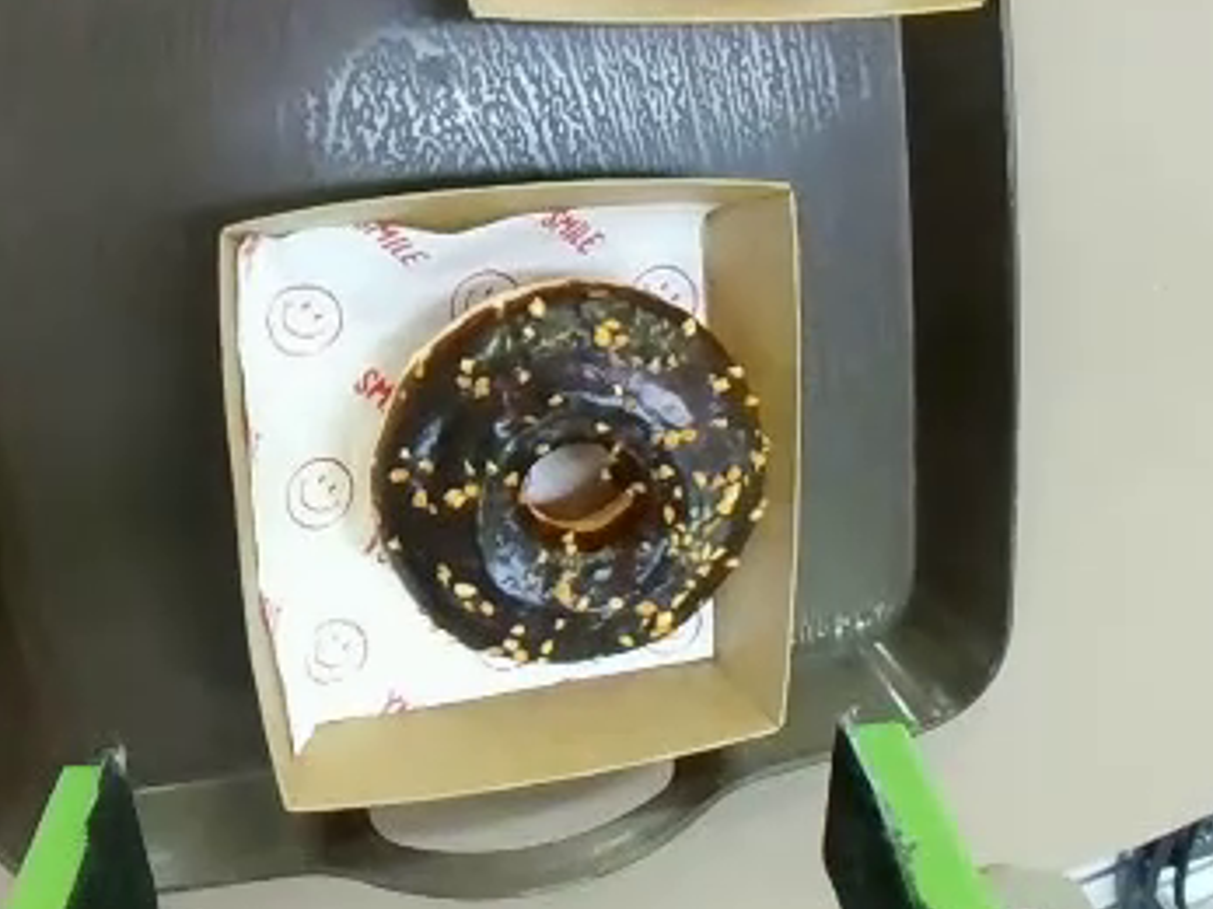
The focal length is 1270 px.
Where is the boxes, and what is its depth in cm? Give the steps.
Pixel: (767, 557)
Edge pixels: (500, 188), (550, 784)
Span in pixels = sqrt((550 - 500)**2 + (784 - 188)**2) = 598 px
Physical span ~ 14.7 cm
Distance = focal length * physical span / span in pixels = 1270 * 14.7 / 598 = 31.2 cm
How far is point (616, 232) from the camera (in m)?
0.30
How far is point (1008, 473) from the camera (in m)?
0.33
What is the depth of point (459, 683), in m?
0.33
